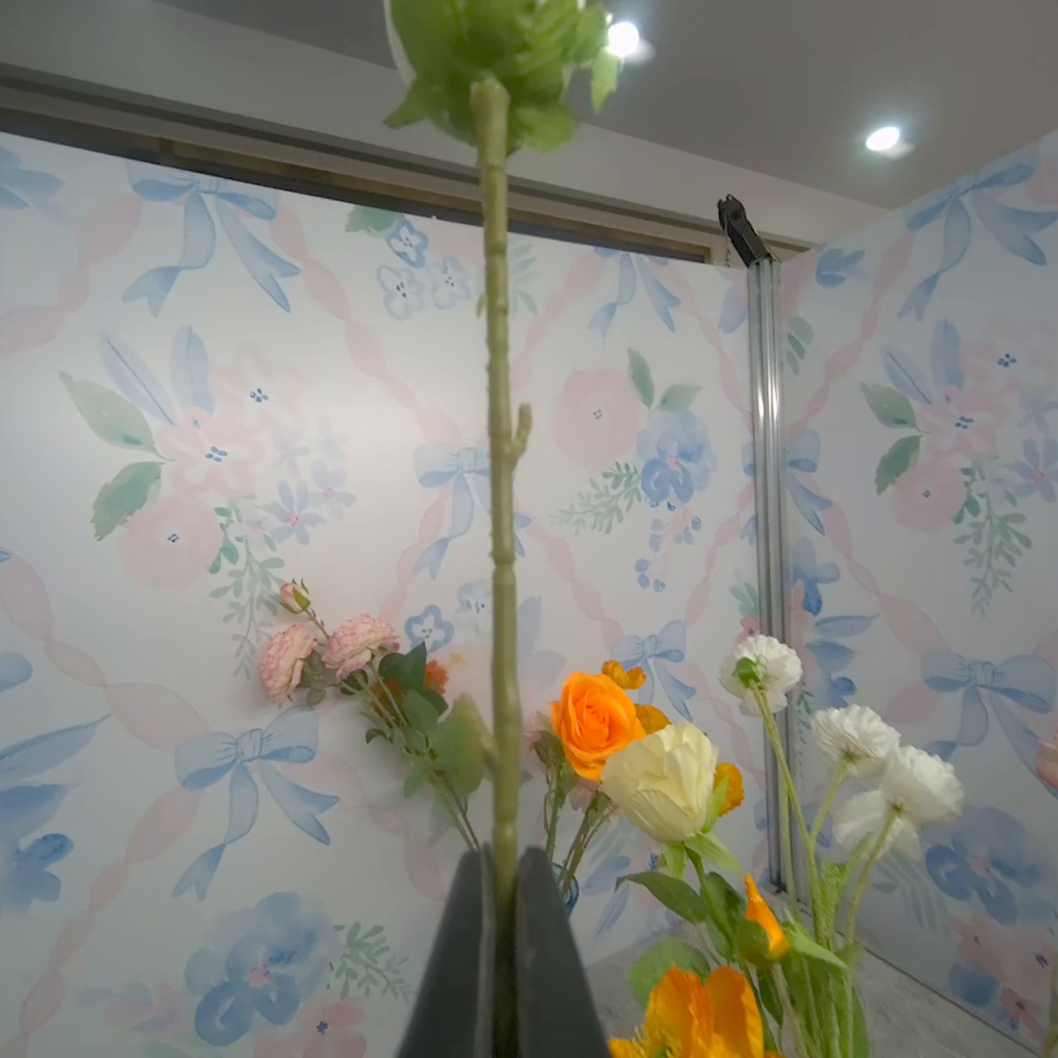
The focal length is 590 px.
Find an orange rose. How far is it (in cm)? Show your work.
Pixel: (598, 725)
Edge pixels: (563, 748), (623, 690)
Apparent size = sqrt((623 - 563)^2 + (748 - 690)^2) = 83 px
Actual size ≈ 6.3 cm
Distance from the camera = focal length * actual size / apparent size = 590 * 6.3 / 83 = 44.8 cm
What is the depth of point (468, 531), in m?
0.755
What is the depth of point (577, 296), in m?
0.821
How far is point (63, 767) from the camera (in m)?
0.558
